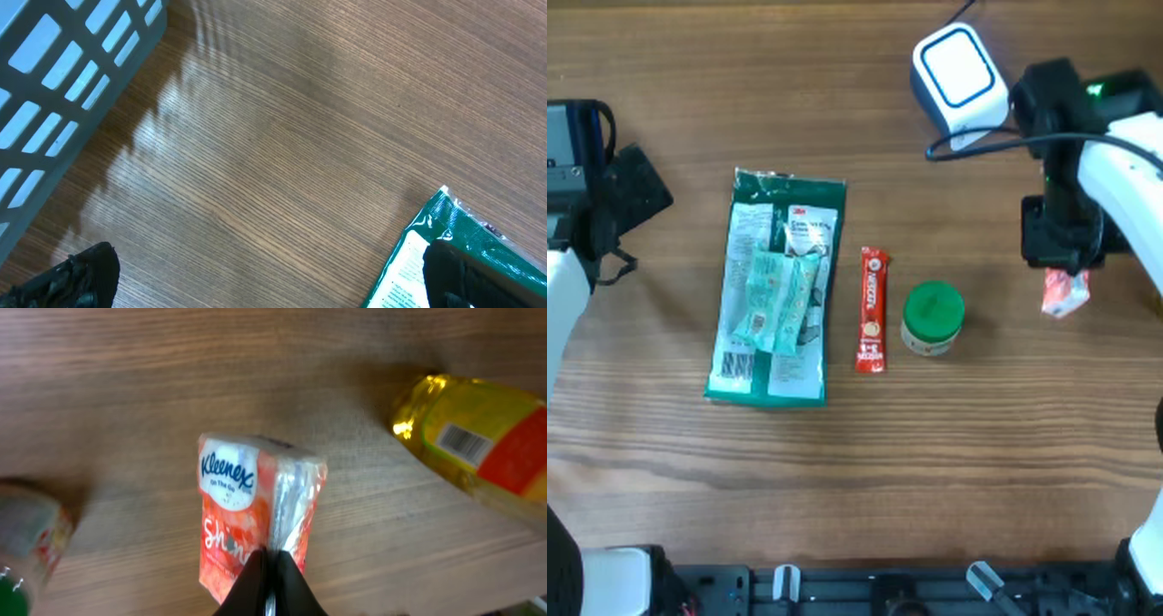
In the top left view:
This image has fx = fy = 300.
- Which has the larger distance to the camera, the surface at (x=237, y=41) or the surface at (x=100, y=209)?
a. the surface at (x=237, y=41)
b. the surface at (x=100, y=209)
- a
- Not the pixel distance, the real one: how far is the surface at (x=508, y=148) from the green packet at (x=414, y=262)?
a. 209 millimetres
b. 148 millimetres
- b
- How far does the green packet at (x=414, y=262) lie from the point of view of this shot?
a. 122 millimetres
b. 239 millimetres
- b
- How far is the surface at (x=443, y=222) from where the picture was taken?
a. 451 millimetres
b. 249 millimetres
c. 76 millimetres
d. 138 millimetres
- b
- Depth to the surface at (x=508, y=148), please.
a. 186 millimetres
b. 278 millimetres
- b
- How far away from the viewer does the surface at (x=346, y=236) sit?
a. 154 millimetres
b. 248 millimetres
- b
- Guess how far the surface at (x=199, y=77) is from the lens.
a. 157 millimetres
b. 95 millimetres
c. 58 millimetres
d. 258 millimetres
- d
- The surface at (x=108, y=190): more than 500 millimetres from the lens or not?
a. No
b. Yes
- a
